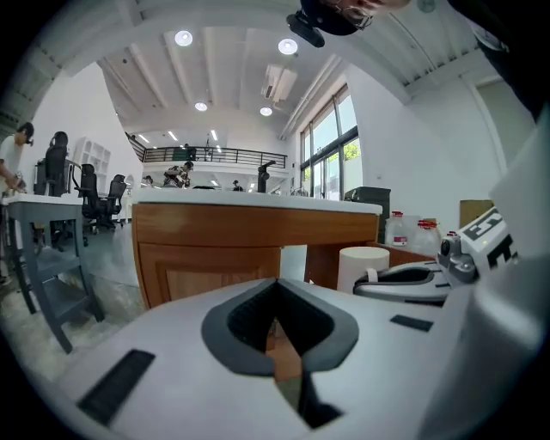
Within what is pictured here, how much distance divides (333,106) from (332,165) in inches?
80.18

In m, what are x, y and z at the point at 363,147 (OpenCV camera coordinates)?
(1.830, -1.445, 2.166)

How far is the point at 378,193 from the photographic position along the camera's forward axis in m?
1.400

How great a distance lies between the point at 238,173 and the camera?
18.791 ft

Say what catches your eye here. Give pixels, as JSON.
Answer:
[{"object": "bucket", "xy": [363, 265]}]

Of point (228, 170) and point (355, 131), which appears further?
point (228, 170)

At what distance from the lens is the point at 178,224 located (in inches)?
7.59

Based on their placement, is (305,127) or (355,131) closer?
(355,131)

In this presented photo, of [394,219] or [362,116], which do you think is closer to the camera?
[394,219]

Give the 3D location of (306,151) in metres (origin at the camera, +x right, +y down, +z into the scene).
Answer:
(1.371, -2.864, 5.192)

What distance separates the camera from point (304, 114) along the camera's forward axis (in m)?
4.411

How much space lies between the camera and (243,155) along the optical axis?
19.425 feet

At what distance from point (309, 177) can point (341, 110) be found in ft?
8.415

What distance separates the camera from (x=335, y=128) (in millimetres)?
3366

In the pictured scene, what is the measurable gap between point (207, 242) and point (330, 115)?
5.245 m

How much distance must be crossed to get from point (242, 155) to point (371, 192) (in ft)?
19.536

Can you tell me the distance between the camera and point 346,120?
2887mm

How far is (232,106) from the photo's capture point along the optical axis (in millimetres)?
5156
